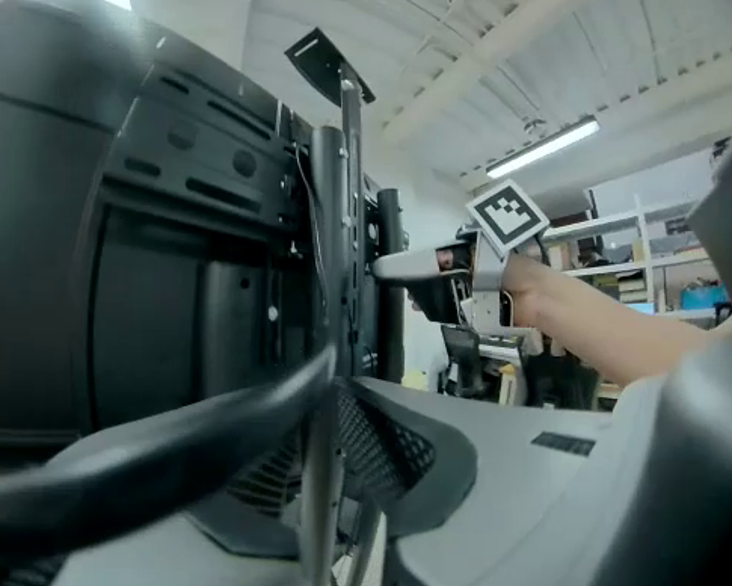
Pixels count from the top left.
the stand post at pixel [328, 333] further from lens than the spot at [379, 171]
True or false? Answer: False.
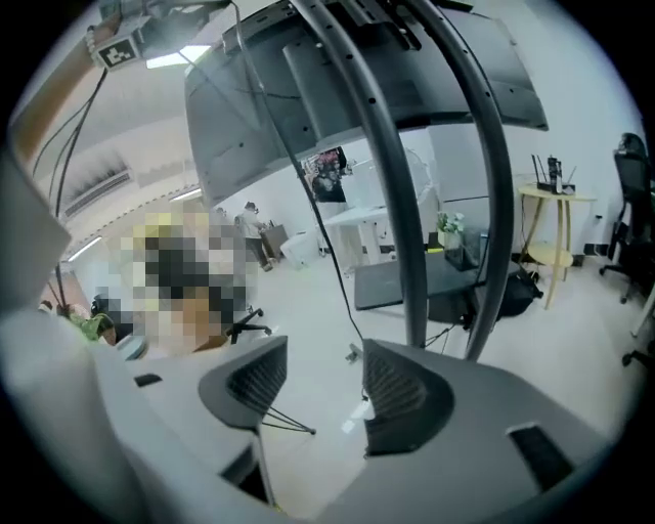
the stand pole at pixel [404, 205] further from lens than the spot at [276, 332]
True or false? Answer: False.
